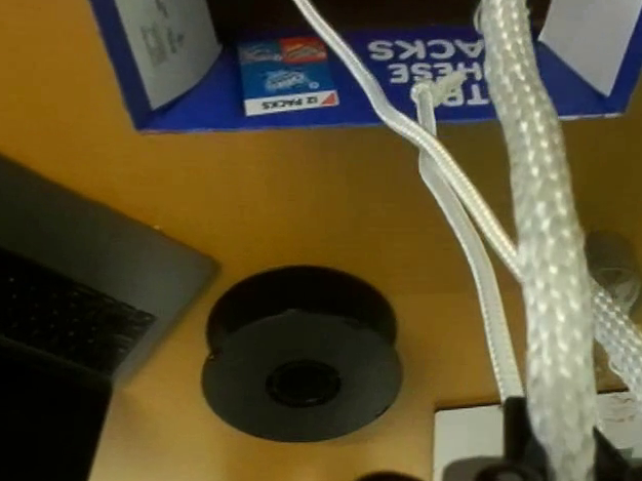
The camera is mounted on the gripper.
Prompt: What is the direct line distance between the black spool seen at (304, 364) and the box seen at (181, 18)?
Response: ~41.1 cm

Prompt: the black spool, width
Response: ~17.5 cm

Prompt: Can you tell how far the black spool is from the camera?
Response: ~73.0 cm

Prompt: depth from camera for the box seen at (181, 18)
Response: ~35.7 cm

